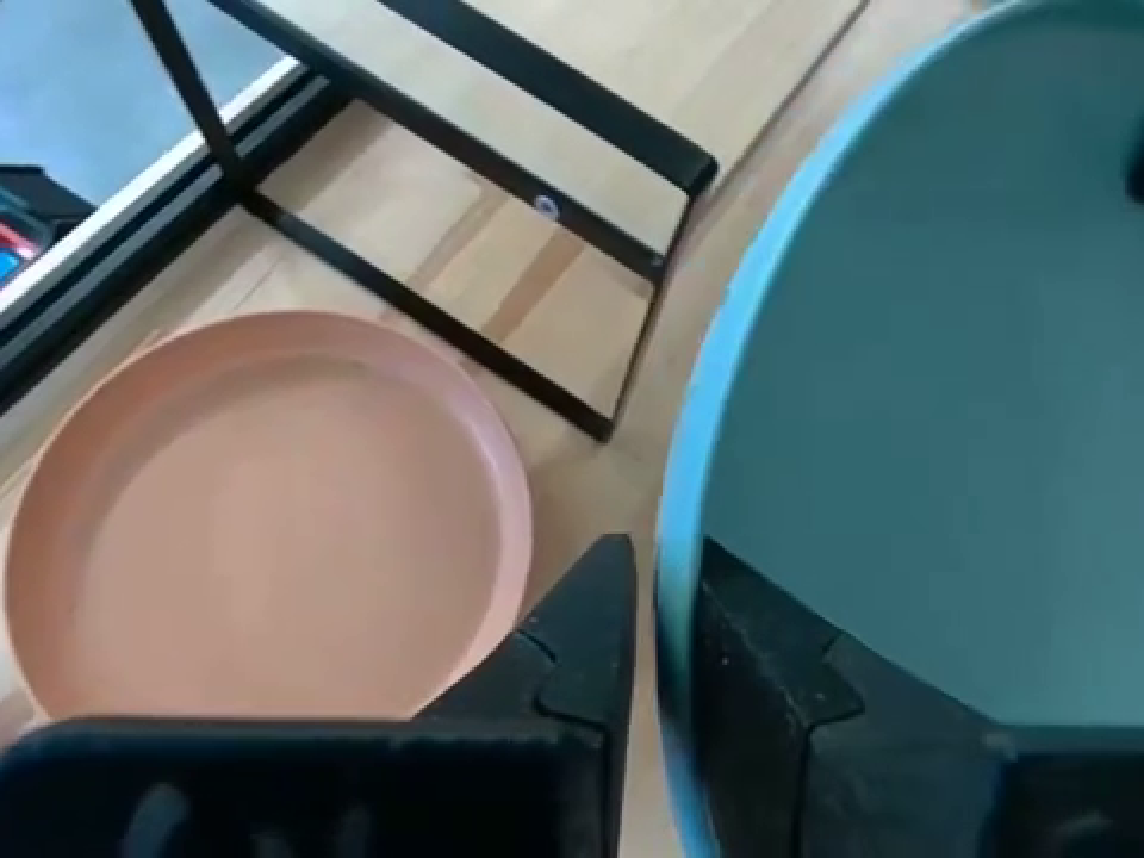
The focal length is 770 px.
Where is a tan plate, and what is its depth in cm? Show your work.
Position in the image: (270, 544)
Edge pixels: (17, 514), (530, 514)
Apparent size = 530 - 17 = 513 px
Real size ≈ 18.7 cm
Depth = focal length × real size / apparent size = 770 × 18.7 / 513 = 28.1 cm
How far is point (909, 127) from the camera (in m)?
0.12
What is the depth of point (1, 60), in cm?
144.6
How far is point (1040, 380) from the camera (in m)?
0.15
